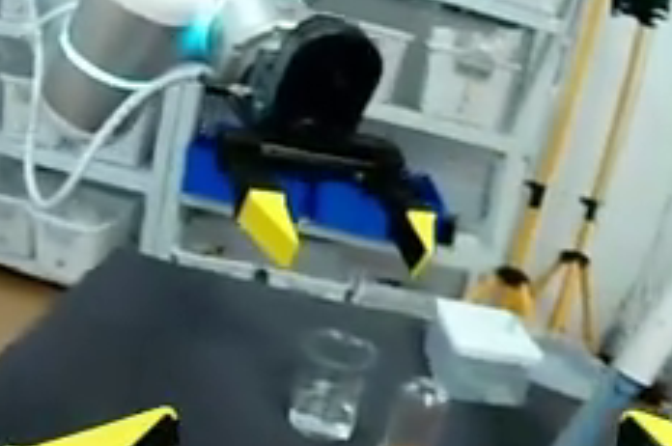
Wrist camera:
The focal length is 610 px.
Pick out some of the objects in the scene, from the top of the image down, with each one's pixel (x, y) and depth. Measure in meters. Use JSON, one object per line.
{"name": "white storage bin", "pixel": [470, 76], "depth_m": 1.883}
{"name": "white storage bin", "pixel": [70, 241], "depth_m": 1.884}
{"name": "yellow tripod", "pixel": [572, 267], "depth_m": 2.147}
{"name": "white storage bin", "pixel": [473, 351], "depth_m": 0.626}

